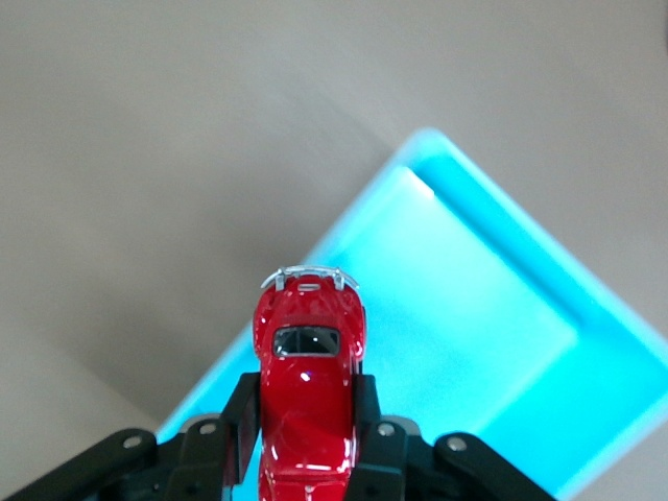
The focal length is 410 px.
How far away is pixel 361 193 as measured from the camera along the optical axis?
348 mm

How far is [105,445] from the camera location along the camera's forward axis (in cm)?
10.9

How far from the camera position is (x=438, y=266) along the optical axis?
1.171 ft

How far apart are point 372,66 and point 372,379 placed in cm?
27.1

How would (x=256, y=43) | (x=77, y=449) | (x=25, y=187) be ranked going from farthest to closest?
(x=77, y=449), (x=25, y=187), (x=256, y=43)

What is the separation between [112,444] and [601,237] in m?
0.39

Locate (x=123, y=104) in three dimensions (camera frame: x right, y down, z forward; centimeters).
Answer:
(-18.0, -12.5, 33.9)

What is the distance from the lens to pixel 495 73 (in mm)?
331

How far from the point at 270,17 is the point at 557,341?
376 mm

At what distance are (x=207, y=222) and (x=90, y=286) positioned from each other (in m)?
0.12

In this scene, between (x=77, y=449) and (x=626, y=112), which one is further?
(x=77, y=449)

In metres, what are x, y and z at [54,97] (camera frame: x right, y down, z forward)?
(-0.239, -0.131, 0.339)

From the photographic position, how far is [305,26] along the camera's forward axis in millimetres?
327

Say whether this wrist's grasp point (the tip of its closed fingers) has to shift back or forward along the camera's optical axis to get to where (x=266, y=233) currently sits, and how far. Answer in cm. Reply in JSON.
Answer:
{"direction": "forward", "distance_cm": 19.1}

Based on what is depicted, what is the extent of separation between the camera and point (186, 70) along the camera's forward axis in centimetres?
33.4

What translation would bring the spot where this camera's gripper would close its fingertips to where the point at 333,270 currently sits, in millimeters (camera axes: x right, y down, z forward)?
(9, -52, 12)

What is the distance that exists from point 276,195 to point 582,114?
0.27 metres

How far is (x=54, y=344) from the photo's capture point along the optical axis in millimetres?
375

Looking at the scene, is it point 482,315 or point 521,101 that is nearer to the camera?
point 521,101

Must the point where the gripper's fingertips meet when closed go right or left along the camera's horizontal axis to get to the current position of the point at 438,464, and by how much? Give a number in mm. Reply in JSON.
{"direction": "right", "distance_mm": 38}

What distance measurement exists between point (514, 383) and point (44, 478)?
1.214 feet

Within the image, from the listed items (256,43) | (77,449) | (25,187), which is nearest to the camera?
(256,43)

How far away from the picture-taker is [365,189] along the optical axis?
348mm

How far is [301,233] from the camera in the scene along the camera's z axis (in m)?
0.35

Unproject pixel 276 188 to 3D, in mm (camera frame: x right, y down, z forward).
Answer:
(-52, -55, 349)

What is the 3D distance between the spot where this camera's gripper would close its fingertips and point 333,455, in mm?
29
